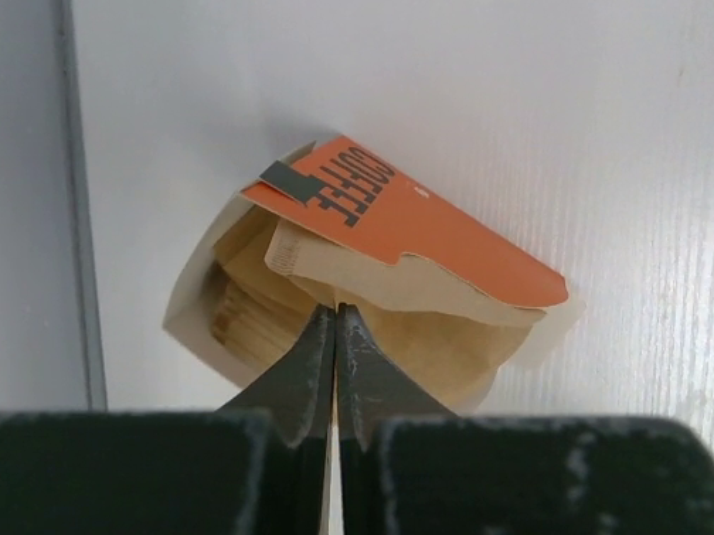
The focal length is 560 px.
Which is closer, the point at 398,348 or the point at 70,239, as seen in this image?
the point at 398,348

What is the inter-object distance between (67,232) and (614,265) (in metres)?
0.30

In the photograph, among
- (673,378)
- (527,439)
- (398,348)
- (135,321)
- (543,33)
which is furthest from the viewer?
(135,321)

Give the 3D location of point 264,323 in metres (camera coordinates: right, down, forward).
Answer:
(-0.031, 0.019, 0.186)

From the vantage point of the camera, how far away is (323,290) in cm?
17.5

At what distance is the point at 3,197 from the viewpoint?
0.28 m

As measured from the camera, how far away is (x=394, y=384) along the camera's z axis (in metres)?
0.09

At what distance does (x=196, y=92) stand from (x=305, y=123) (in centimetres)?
6.0

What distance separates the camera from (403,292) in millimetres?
173

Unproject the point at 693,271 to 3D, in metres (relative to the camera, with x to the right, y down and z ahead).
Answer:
(0.158, 0.001, 0.262)

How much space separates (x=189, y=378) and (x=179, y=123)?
142mm

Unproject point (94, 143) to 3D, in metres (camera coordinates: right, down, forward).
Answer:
(-0.142, -0.067, 0.293)

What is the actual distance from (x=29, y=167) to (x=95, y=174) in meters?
0.04

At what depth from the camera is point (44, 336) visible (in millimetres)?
324

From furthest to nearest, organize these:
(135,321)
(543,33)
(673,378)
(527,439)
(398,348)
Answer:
(135,321), (673,378), (543,33), (398,348), (527,439)

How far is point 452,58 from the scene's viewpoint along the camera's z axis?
0.26 m

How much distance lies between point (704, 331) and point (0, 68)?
372 mm

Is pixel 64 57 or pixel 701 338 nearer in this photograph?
pixel 701 338

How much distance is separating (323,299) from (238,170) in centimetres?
13.3

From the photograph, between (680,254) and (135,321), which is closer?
(680,254)

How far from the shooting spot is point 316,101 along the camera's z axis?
0.27 metres

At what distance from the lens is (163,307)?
0.31m

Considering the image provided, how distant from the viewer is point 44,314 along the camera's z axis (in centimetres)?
32.3
